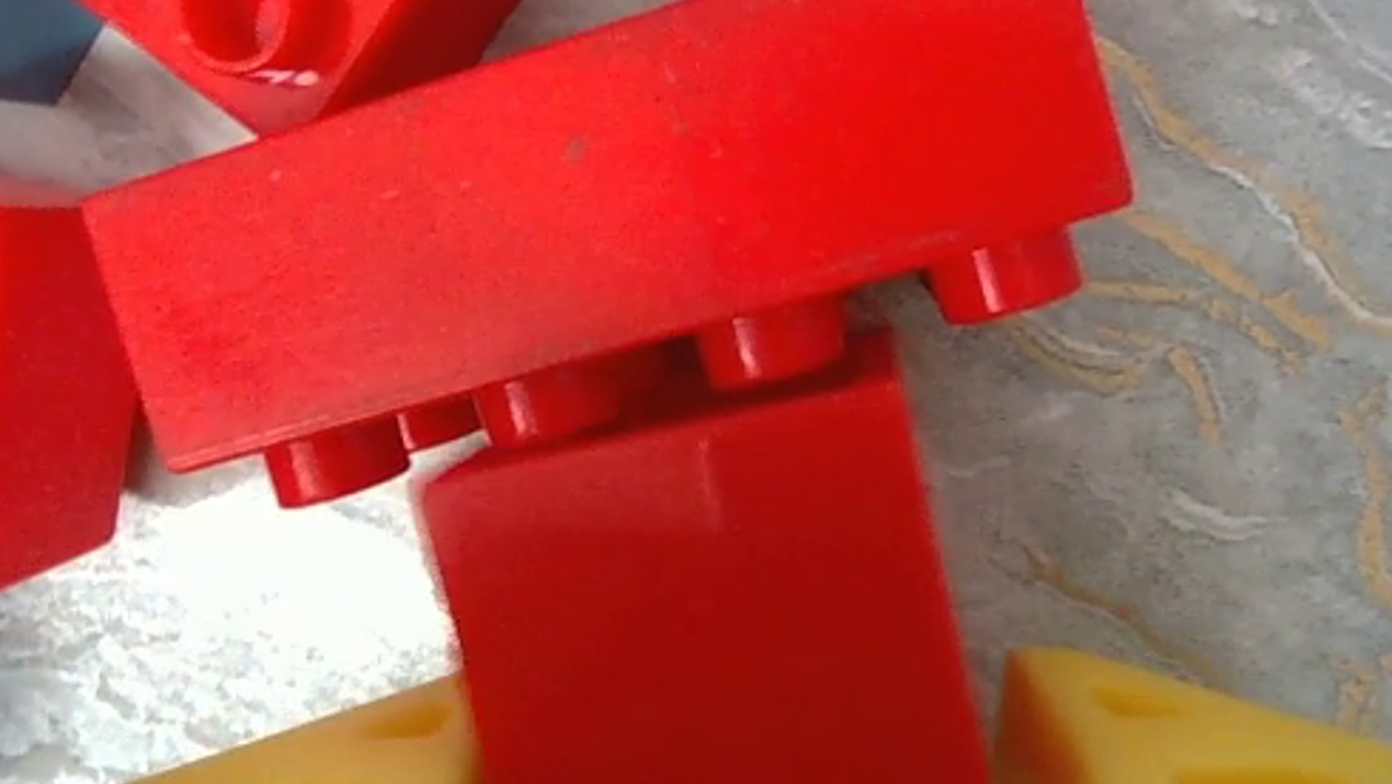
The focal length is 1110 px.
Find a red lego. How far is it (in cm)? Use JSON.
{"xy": [728, 160], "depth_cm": 6.6}
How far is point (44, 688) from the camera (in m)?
0.109
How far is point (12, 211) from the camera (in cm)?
8.1
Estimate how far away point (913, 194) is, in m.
0.065
